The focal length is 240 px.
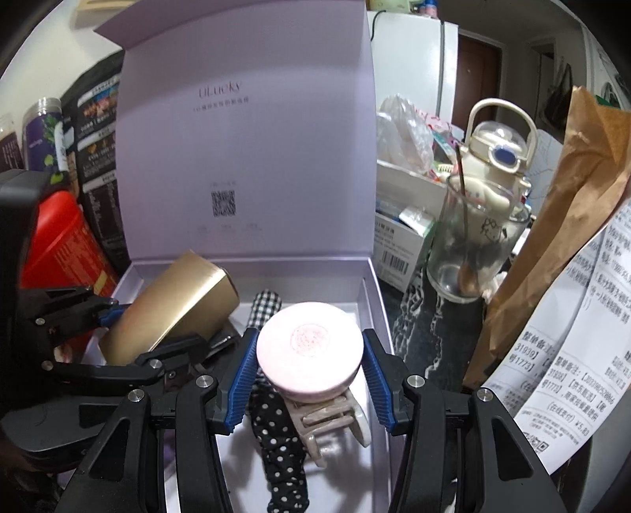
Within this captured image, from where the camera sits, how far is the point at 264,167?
0.16 metres

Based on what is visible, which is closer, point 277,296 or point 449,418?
point 449,418

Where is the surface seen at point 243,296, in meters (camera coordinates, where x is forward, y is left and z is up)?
(0.215, 0.061, -0.025)

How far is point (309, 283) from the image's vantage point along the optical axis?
7.96 inches

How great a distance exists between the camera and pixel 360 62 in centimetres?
12.3

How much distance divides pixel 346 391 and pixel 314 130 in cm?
15.9

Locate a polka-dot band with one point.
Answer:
[284,446]

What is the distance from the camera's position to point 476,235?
17.1cm

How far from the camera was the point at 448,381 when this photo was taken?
16.3 centimetres

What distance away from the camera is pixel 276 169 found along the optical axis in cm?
15.8

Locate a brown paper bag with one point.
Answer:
(559, 220)

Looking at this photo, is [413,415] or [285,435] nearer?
[413,415]

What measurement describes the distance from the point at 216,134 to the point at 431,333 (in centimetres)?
24.2

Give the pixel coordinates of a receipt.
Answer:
(571,355)

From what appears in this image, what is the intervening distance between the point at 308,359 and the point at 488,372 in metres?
0.14

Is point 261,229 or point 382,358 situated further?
point 261,229

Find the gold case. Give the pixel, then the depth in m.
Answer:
(173, 308), 0.130 m

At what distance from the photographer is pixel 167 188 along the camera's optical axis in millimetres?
163

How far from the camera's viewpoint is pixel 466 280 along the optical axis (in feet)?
0.68

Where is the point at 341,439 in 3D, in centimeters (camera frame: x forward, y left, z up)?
(13.6, -2.1, -11.7)

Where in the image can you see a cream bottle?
(497, 166)

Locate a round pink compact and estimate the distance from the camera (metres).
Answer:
[310, 347], 0.105 metres

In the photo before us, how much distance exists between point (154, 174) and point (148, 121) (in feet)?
0.16
